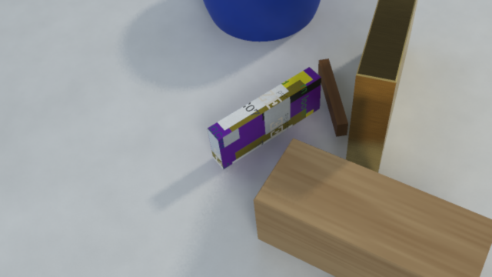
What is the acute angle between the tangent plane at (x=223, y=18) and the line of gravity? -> Approximately 9°.
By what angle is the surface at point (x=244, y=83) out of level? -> Approximately 0°.
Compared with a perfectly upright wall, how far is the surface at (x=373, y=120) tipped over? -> Approximately 0°.
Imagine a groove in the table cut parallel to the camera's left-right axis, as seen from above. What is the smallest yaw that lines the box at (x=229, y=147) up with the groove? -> Approximately 36°.
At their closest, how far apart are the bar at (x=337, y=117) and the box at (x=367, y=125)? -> Approximately 0.5cm.
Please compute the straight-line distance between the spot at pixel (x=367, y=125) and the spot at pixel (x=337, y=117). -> Approximately 6.2cm.
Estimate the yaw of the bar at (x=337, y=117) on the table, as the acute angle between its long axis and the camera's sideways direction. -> Approximately 83°.
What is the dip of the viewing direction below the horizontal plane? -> Approximately 53°.
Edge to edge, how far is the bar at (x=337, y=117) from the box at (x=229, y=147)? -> Approximately 0.7cm.
